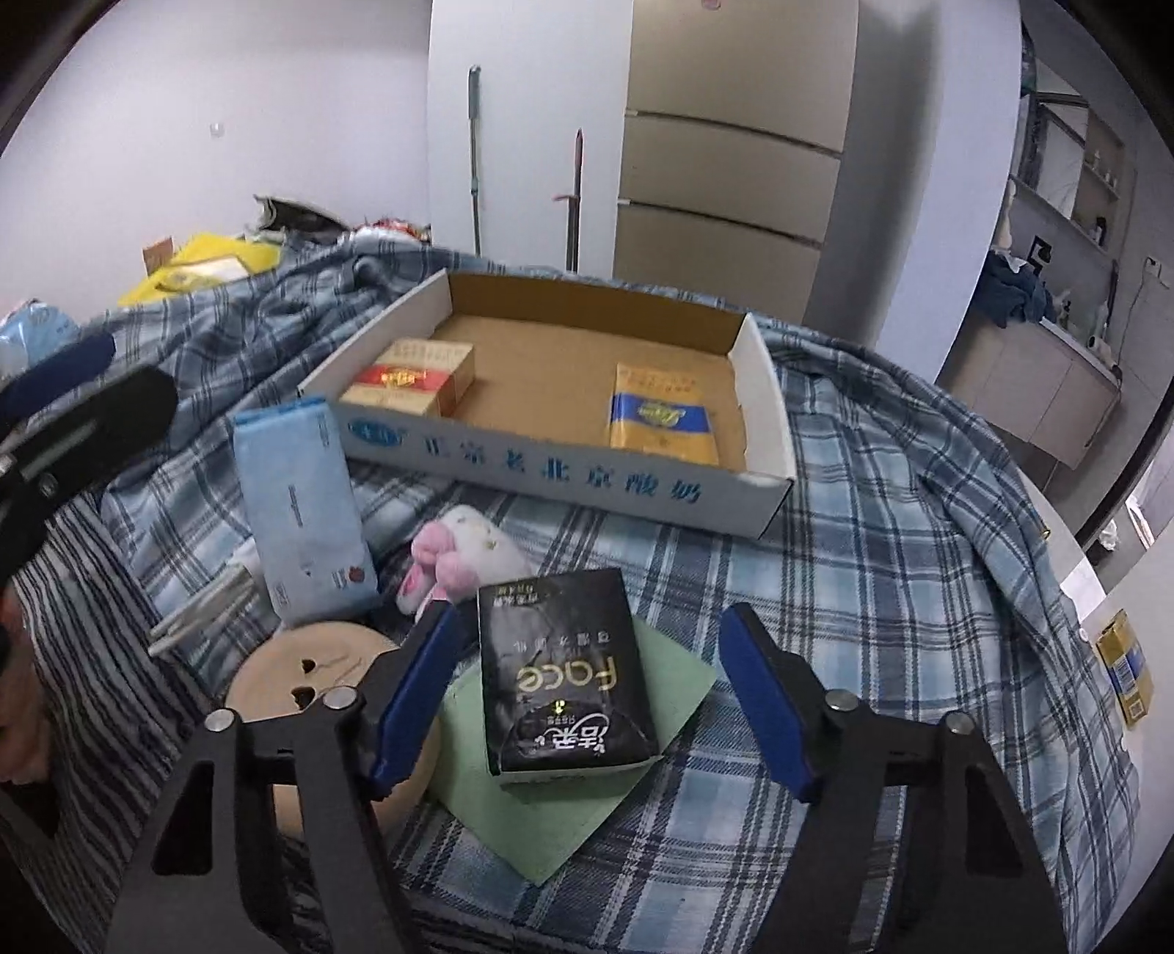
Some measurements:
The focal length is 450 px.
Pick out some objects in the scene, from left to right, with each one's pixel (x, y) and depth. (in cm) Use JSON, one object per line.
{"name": "round wooden disc", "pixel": [284, 676], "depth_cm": 11.9}
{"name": "light blue tissue pack", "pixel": [304, 517], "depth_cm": 13.7}
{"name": "beige red small box", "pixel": [421, 377], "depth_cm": 23.2}
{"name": "pink white plush toy", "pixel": [461, 552], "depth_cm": 15.5}
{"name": "shallow cardboard box", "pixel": [533, 420], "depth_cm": 25.2}
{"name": "green paper sheet", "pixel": [536, 828], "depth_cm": 10.8}
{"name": "black tissue pack", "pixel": [565, 694], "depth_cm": 11.8}
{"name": "yellow blue small box", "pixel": [654, 412], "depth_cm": 23.3}

